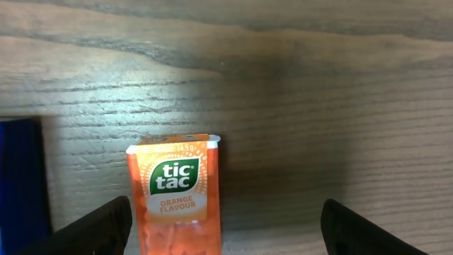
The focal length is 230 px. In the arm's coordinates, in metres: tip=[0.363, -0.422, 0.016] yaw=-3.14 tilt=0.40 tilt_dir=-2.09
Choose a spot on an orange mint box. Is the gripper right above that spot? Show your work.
Orange mint box: at (173, 166)
Where the gripper would land: (221, 211)
Error right in the picture: about -0.019 m
Error up in the picture: about 0.020 m
Picture right, in the arm's axes = (cos(yaw), sin(yaw)) = (cos(-3.14), sin(-3.14)) = (-1.000, -0.002)
Picture up, in the arm's axes = (-sin(yaw), cos(yaw)) = (0.002, -1.000)
Move = error right * picture right + error up * picture up = -0.019 * (-1.000, -0.002) + 0.020 * (0.002, -1.000) = (0.019, -0.020) m
New position = tip + move = (0.363, -0.422) + (0.019, -0.020) = (0.382, -0.442) m
Distance to move = sqrt(0.019^2 + (-0.020)^2) = 0.028 m
Lined up (within 0.02 m)? 0.028 >= 0.02, so no
